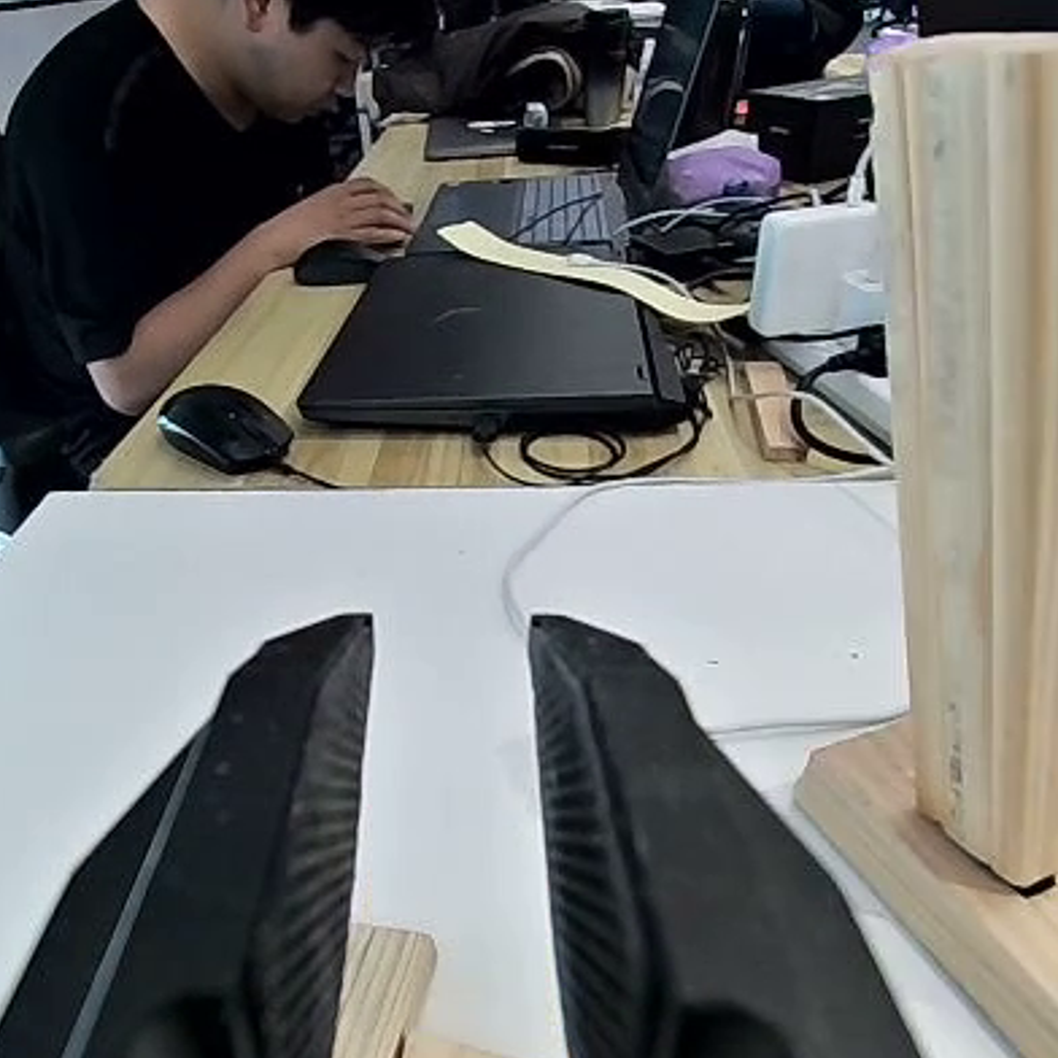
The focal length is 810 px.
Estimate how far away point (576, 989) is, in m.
0.071
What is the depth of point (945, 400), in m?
0.182
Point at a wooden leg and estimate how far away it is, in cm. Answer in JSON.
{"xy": [989, 122], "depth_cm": 14.9}
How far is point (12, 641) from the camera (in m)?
0.391
